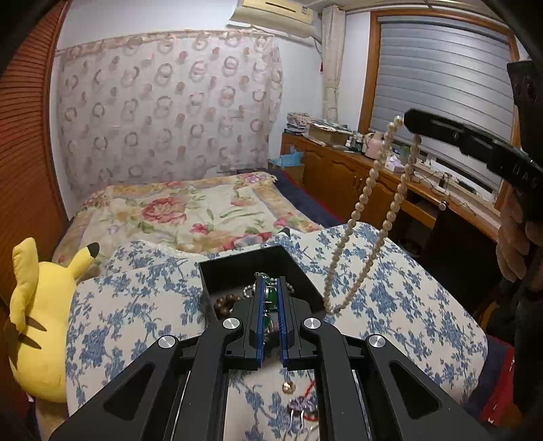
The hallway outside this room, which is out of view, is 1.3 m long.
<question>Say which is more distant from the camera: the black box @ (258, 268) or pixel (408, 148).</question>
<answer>Pixel (408, 148)</answer>
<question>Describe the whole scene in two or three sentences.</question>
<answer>A black open box holding small items sits on a table covered with a blue and white floral cloth, with black gripper parts and beaded strands in front of it. Behind it is a surface with a pink and green floral sheet, near a curtain covered in ring shapes. A yellow object is on the left, and a wooden cabinet and a window with blinds are on the right.</answer>
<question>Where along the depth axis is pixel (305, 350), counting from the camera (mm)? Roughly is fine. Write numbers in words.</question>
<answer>Sixty-nine millimetres</answer>
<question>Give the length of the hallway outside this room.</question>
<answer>1.3 m</answer>
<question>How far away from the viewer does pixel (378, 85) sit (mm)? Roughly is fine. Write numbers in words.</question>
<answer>One thousand four hundred eighty-two millimetres</answer>
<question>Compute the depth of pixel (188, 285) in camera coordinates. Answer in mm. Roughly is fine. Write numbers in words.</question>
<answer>Three hundred two millimetres</answer>
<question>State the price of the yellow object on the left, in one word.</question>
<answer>Unknown</answer>
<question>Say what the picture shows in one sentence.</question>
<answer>The picture shows a room where black gripper parts are in front of an open black box on a table with a patterned cloth.</answer>
